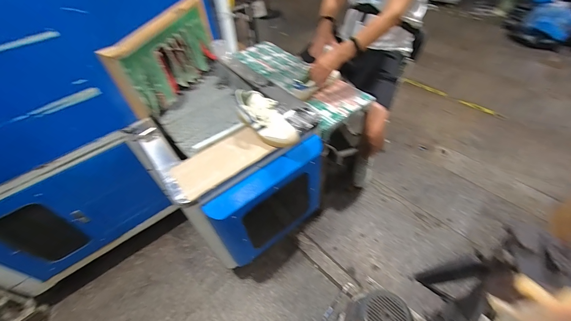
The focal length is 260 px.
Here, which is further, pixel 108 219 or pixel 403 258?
pixel 403 258

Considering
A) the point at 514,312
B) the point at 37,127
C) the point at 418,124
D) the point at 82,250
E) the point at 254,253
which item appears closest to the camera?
the point at 514,312

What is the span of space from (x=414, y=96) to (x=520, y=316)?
216.9cm

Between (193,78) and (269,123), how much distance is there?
60.3cm

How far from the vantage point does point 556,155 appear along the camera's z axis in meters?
1.628

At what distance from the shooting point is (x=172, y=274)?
4.701ft

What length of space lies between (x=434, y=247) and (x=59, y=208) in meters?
1.850

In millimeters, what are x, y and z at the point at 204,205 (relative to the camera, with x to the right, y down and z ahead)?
(-257, 144, 819)

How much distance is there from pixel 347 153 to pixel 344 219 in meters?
0.505

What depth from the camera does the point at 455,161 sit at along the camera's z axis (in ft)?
6.098

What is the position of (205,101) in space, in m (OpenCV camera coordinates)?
(-0.358, -0.266, 1.159)

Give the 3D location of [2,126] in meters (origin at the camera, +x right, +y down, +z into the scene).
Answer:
(-0.883, -0.106, 0.801)

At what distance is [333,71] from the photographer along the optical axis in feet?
3.782

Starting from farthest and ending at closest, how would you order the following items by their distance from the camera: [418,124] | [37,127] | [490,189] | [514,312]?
[418,124] → [490,189] → [37,127] → [514,312]

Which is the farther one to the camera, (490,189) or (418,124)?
(418,124)

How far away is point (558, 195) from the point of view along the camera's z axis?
1493mm

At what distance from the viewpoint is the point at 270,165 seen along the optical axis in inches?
35.90

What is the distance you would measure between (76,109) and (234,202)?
653mm

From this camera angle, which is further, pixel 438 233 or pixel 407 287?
pixel 438 233

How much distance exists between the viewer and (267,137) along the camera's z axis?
2.916 feet

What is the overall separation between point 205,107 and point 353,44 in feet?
2.221

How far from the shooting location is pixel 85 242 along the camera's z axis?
1.213m

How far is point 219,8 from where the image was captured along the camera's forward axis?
1333 millimetres
